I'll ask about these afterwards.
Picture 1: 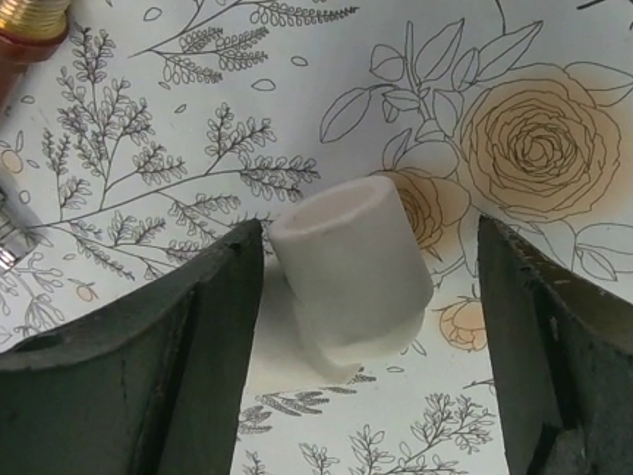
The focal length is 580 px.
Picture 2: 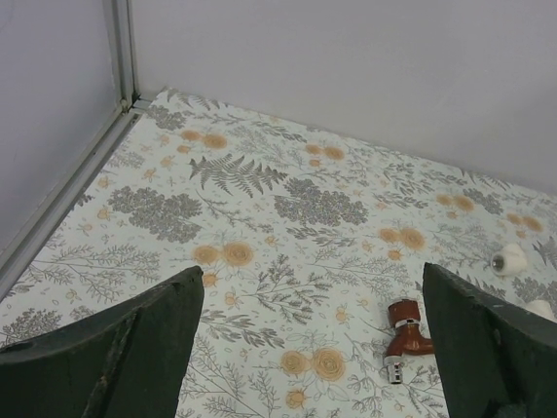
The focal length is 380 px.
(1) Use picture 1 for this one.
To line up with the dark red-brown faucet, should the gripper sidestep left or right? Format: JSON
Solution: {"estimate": "left"}
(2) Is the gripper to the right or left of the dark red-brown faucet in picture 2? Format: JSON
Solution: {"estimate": "left"}
